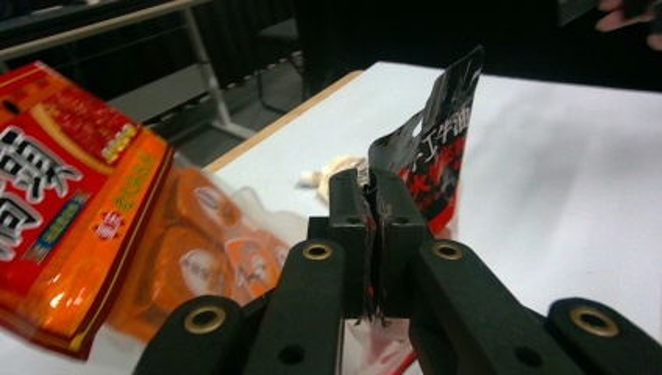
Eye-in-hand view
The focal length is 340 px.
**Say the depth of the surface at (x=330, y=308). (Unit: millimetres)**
Roughly 56 mm.

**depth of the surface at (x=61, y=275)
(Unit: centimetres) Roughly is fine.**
It's roughly 13 cm from the lens.

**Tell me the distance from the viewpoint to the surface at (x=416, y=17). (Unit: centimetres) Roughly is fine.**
126 cm from the camera.

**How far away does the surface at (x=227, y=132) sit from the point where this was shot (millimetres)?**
Roughly 1948 mm.

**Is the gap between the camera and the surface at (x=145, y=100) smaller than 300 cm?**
Yes.

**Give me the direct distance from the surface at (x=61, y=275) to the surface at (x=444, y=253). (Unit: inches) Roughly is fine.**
Looks like 6 in.

